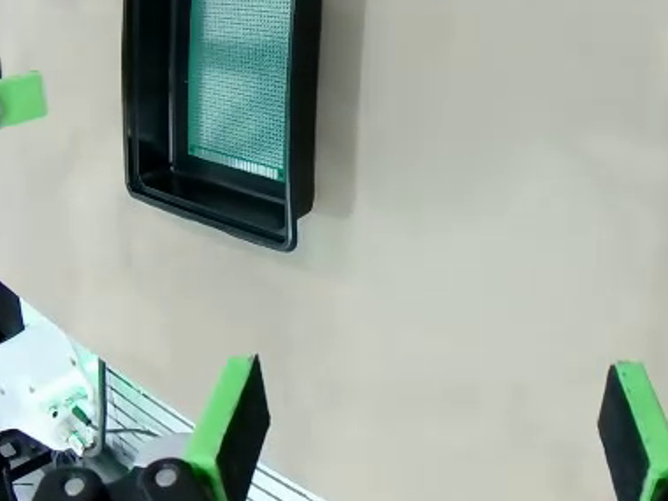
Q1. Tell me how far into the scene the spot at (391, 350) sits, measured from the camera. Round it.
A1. Around 0.33 m.

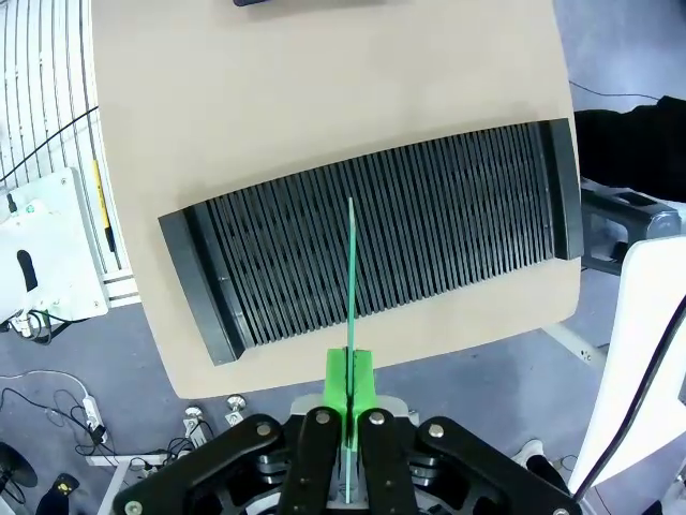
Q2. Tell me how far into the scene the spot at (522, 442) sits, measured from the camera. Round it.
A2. Around 1.81 m.

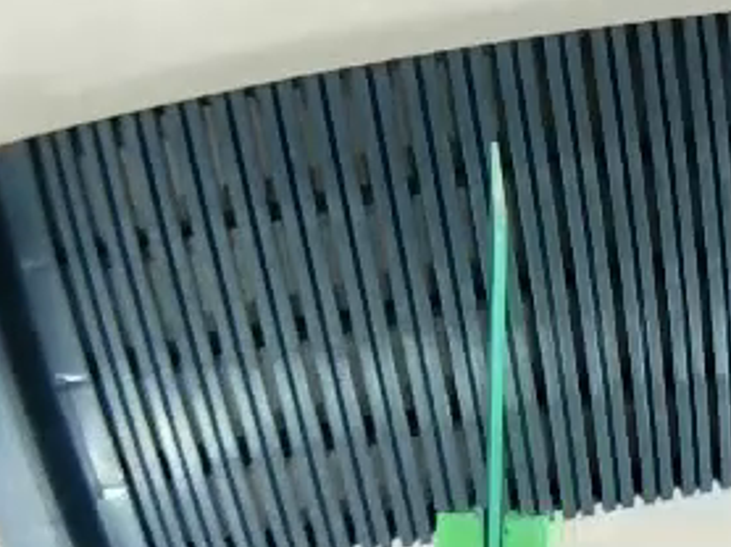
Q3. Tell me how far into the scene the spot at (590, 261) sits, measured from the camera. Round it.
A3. Around 0.32 m.

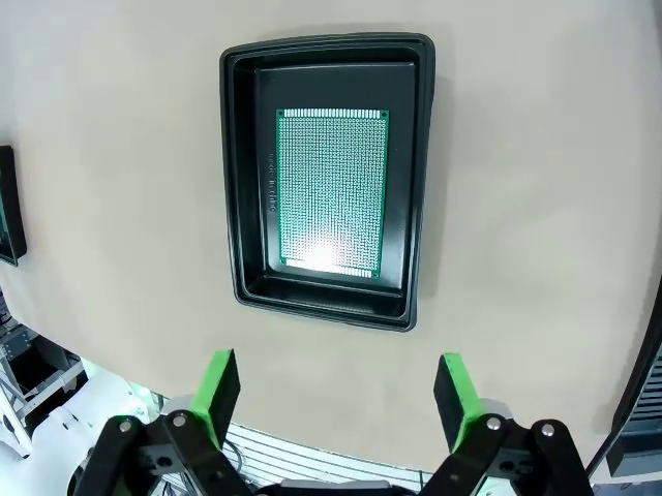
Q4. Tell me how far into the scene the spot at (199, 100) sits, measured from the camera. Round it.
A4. Around 0.27 m.

